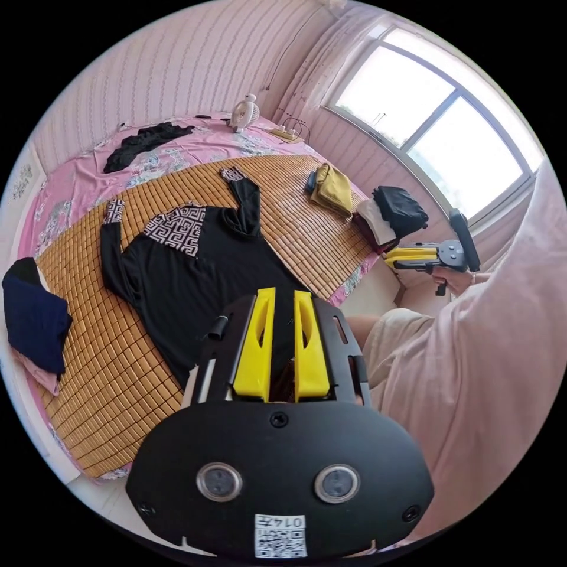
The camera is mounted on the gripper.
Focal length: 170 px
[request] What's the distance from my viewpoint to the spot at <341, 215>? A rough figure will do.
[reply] 86 centimetres
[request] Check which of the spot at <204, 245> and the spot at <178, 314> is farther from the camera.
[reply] the spot at <204, 245>
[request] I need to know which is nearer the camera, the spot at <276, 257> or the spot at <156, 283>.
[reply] the spot at <156, 283>
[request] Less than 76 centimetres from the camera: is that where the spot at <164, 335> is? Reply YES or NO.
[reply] YES
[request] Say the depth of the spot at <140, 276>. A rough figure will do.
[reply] 36 centimetres
